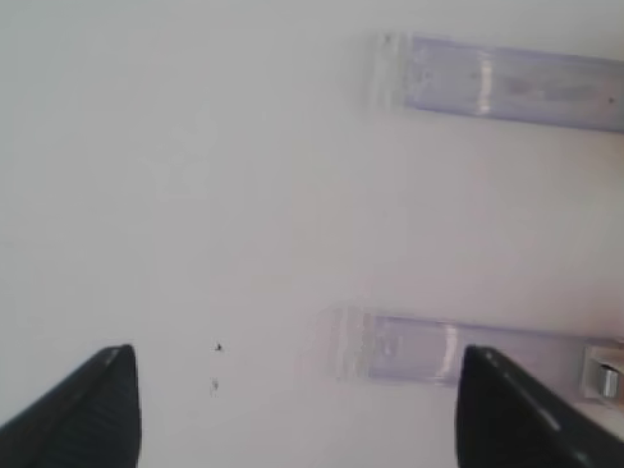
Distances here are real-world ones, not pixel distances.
From the spot at pixel column 36, row 262 to the spot at pixel column 7, row 105 it is 8.0 centimeters.
Measured point to point, the spot at pixel column 380, row 384 and the spot at pixel column 15, row 211 are 20.6 centimeters apart.
The vector from the spot at pixel column 189, row 408 to the spot at pixel column 239, row 215 has a length of 10.5 centimeters.
The range from the camera to the spot at pixel column 36, row 262 is 31.7 centimeters.
The spot at pixel column 380, row 384 appears at a camera distance of 33.1 centimeters.
